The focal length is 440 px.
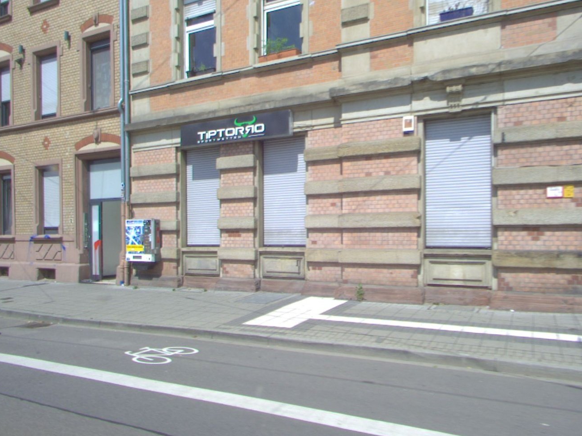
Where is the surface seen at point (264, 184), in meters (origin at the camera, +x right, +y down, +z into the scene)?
(-0.58, -0.72, 10.15)

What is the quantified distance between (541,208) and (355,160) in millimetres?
3431

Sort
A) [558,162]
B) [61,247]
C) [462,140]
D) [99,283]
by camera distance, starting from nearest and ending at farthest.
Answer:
[558,162]
[462,140]
[99,283]
[61,247]

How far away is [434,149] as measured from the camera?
8.16 metres

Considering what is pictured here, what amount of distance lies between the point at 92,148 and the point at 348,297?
8514 mm

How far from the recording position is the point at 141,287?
1112cm

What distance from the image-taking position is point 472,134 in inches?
308

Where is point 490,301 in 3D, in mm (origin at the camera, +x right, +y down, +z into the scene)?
(3487, 1409, 7404)

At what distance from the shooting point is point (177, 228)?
1110cm

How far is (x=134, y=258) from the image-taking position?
11.4 m

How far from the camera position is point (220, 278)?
10.4 metres

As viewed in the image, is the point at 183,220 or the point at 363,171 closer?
the point at 363,171

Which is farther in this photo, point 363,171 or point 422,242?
point 363,171

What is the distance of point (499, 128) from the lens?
290 inches

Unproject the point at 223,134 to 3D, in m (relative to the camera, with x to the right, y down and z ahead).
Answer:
(-1.53, -1.83, 10.23)

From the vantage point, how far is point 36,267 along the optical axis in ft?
45.3

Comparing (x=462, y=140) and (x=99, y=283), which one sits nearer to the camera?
(x=462, y=140)

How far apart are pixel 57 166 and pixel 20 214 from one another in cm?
222

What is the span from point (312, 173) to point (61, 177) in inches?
321

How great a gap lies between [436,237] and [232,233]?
4656mm

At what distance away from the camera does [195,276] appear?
36.0 ft

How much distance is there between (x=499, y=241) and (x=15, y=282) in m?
13.0

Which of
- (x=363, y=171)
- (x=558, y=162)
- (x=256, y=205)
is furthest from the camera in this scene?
(x=256, y=205)
